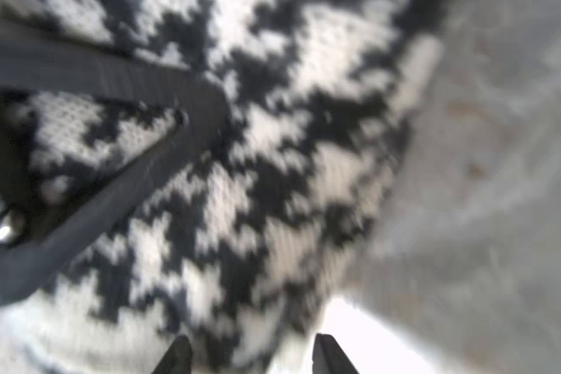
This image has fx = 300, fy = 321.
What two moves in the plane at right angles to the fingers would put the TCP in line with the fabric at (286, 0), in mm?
right 7 millimeters, up 92 millimeters

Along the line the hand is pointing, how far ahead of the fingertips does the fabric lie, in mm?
approx. 21 millimeters

